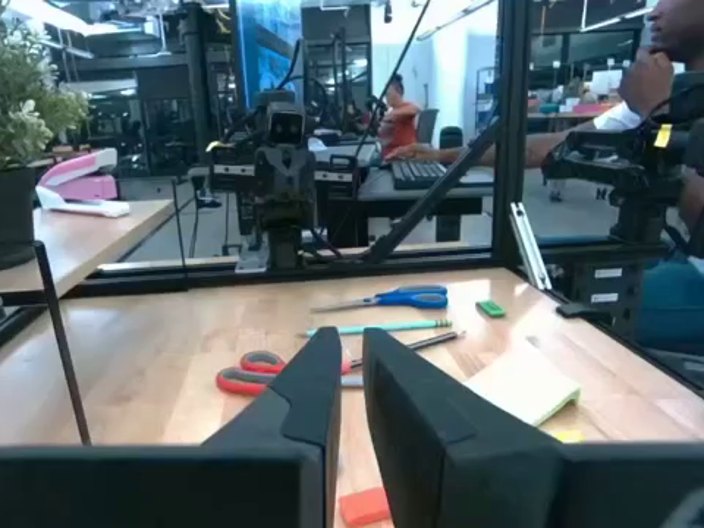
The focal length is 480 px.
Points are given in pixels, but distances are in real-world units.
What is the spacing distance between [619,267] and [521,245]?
20.0 centimetres

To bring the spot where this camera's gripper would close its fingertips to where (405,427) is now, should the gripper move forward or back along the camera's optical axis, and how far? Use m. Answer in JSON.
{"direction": "back", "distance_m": 0.036}

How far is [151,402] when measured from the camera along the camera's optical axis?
1.431 feet

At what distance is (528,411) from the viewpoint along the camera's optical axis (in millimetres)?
405

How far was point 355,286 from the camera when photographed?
2.413 ft

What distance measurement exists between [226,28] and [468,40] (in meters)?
2.751

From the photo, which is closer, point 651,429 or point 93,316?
point 651,429

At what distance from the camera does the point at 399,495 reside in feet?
0.259

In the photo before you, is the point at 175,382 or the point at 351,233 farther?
the point at 351,233

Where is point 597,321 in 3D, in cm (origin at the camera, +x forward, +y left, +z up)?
(59.6, -29.3, -7.0)

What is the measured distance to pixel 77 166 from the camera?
557 mm

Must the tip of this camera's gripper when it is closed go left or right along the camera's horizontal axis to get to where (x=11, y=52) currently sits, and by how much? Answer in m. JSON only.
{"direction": "left", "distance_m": 0.239}

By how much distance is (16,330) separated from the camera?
1.916 ft

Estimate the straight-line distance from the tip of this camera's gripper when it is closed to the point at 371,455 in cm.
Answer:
28.8

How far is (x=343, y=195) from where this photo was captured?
0.627m

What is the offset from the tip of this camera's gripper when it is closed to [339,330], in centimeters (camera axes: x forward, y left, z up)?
(47.0, 1.7, -6.1)

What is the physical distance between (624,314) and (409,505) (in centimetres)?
90.0

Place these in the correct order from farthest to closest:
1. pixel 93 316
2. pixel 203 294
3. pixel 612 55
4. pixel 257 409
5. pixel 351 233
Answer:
1. pixel 612 55
2. pixel 351 233
3. pixel 203 294
4. pixel 93 316
5. pixel 257 409

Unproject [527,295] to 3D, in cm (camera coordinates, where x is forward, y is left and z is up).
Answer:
(68.5, -24.2, -4.4)

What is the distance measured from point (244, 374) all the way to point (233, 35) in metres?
0.915

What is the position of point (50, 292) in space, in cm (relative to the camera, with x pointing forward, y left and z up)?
(30.8, 20.8, -2.0)

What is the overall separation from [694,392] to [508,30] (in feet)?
1.742

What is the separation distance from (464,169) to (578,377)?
390mm

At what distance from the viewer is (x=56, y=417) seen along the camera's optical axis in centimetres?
41.2

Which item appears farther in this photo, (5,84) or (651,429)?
(651,429)

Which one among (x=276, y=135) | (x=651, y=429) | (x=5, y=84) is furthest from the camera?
(x=276, y=135)

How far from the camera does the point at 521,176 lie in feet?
2.534
